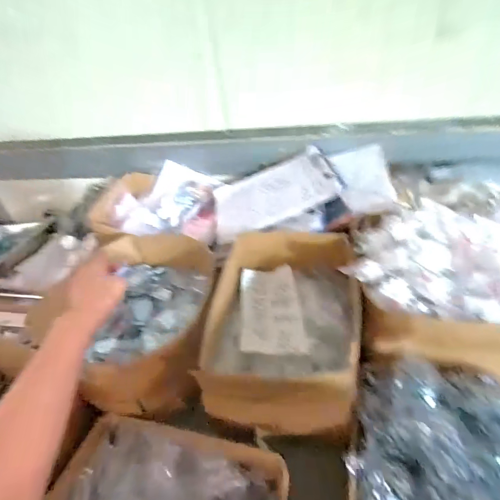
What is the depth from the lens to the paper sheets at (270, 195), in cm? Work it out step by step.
Edges: (216, 225), (335, 171)
Real size parallel to the image plane ≈ 32.2 cm
Apparent size = √((335 - 216)² + (225 - 171)²) = 131 px
Focal length ≈ 330 px
Depth = focal length × real size / apparent size = 330 × 32.2 / 131 = 81.1 cm
